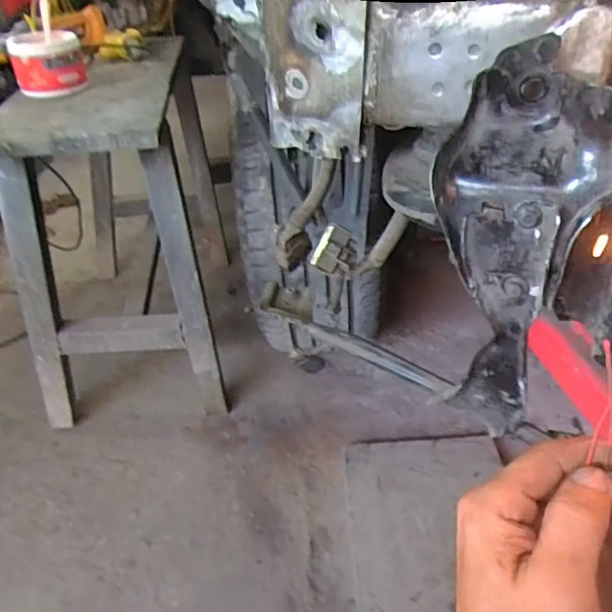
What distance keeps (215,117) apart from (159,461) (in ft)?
3.173

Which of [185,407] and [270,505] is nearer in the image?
[270,505]

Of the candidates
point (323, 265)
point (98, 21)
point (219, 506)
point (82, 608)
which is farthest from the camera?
point (98, 21)

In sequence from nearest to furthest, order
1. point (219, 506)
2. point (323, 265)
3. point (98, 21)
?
point (323, 265), point (219, 506), point (98, 21)

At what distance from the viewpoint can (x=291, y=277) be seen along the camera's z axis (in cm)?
94.0

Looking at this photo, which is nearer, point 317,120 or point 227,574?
point 317,120

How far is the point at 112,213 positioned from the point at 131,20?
567mm

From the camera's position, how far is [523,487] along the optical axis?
25.2 cm

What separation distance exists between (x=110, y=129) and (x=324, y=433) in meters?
0.697

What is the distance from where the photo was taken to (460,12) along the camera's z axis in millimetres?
315

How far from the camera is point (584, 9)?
11.43 inches

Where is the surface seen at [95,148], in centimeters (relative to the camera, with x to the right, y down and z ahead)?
(-28.7, -21.4, 73.2)

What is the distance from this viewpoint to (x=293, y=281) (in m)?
0.942

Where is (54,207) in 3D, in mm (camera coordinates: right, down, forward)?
(-1019, -398, 2166)

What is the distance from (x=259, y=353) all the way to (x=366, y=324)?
1.196 ft

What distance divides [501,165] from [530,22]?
0.265ft

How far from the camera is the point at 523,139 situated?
0.300 metres

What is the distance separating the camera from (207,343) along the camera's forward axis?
1.023 m

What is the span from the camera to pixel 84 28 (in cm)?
120.2

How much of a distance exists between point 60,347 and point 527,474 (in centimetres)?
95.5

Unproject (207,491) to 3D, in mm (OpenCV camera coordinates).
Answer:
(-181, 342, 978)

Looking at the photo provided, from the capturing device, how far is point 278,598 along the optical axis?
2.656ft

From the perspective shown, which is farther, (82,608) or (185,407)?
(185,407)
